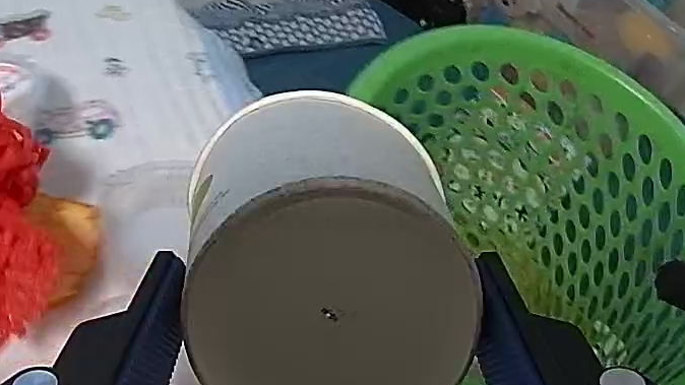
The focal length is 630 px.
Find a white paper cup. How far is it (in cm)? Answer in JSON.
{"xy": [332, 295], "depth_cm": 10.0}
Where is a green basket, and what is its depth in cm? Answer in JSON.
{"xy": [569, 171], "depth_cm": 44.5}
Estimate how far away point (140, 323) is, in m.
0.094
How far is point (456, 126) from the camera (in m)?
0.440
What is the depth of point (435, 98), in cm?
40.7
